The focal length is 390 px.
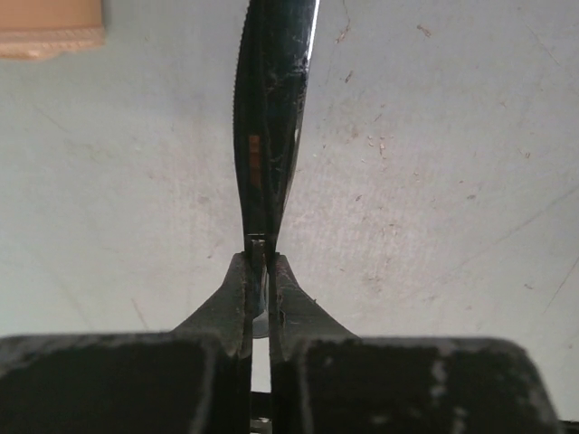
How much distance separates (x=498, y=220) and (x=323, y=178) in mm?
101

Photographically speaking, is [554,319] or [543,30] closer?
[543,30]

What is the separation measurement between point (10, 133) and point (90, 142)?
4.1 centimetres

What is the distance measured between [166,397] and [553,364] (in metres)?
0.32

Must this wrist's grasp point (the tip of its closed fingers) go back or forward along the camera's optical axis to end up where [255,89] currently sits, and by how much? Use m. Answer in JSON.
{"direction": "back", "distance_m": 0.048}

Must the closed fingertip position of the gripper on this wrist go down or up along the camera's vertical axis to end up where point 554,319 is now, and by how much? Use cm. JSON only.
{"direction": "down", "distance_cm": 4.7}

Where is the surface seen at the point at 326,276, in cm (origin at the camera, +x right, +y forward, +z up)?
(2.2, 23.4, -3.6)

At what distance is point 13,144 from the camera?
0.632ft

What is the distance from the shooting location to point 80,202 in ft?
0.68

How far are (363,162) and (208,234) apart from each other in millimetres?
94

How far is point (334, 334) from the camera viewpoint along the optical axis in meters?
0.07

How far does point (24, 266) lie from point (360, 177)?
0.20 m

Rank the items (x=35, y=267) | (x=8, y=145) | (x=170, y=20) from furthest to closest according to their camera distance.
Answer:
1. (x=35, y=267)
2. (x=8, y=145)
3. (x=170, y=20)

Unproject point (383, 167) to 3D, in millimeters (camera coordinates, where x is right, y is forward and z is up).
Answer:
(48, 204, 26)

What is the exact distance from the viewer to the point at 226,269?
230mm

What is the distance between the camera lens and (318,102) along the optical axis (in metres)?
0.19

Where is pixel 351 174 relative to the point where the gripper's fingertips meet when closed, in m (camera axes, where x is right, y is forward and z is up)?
(0.041, 0.056, 0.040)

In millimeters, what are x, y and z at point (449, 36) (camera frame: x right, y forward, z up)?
(71, 177, 81)

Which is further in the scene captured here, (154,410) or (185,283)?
(185,283)

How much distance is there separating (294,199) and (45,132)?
133 mm

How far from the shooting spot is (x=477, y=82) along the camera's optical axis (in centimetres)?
18.6

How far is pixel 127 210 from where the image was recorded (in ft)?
0.69

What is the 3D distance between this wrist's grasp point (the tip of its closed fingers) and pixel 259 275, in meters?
0.03

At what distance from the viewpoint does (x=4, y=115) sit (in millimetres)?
186

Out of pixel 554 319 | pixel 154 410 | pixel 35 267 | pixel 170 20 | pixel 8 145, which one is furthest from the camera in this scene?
pixel 554 319

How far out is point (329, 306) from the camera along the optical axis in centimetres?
24.5

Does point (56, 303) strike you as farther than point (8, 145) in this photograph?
Yes
